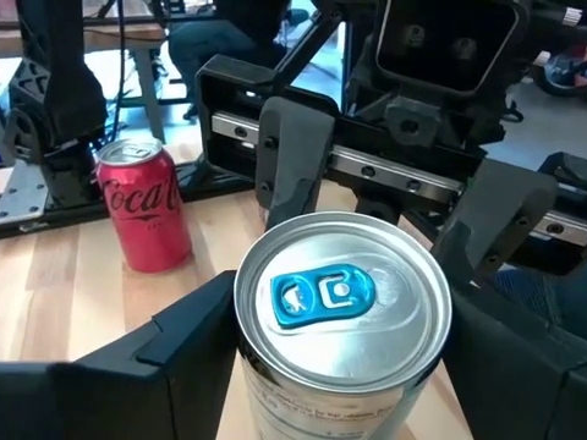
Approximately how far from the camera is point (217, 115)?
0.178 m

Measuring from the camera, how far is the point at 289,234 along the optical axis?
0.346ft

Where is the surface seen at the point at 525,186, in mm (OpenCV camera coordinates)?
(84, -12, 140)

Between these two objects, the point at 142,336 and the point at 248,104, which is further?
the point at 248,104

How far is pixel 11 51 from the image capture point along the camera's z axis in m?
1.397

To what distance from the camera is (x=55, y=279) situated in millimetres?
392

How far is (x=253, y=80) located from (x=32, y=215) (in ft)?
1.305

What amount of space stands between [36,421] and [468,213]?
139 millimetres

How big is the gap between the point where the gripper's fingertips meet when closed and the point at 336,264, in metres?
0.014

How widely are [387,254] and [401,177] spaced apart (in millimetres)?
77

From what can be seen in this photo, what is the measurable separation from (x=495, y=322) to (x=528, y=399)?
1.4 cm

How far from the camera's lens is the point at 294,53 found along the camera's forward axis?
46.4 centimetres

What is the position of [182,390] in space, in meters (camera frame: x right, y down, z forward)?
(-0.018, 0.028, 0.064)

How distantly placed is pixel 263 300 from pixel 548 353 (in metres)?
0.057

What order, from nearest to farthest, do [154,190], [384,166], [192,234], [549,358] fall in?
[549,358]
[384,166]
[154,190]
[192,234]

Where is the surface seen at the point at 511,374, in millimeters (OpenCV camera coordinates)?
(39, 28, 69)

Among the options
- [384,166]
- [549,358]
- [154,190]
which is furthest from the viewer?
[154,190]

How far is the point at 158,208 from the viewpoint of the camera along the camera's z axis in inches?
13.93

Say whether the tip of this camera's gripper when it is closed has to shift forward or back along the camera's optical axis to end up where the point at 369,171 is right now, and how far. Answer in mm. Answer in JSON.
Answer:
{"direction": "forward", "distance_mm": 66}

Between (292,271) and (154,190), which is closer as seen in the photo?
(292,271)

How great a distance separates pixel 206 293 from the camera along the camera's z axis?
3.46 inches

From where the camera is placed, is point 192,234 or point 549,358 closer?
point 549,358

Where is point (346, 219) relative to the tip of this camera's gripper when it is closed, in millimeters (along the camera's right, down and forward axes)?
(2, -20, 1)

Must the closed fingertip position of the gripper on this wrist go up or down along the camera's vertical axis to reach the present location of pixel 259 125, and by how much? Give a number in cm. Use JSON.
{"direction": "up", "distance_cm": 5.8}

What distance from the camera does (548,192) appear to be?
13.9 centimetres

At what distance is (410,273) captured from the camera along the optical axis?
97 mm

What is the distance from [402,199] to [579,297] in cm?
60.9
